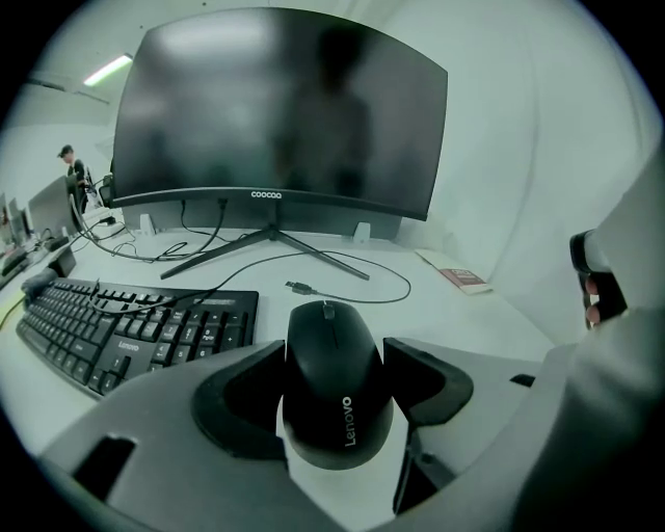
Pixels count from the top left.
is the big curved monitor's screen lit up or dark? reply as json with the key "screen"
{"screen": "dark"}
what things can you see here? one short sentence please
there's a curved monitor, a keyboard, a mouse between the gripper's jaws, some cables on a white desk, and a person in the background.
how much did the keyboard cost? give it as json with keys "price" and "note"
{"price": null, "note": "can't tell the price from a photo"}
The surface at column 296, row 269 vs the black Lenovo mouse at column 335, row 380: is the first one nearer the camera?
No
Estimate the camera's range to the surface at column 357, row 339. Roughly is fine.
10 cm
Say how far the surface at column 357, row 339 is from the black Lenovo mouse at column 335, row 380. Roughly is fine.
3 cm
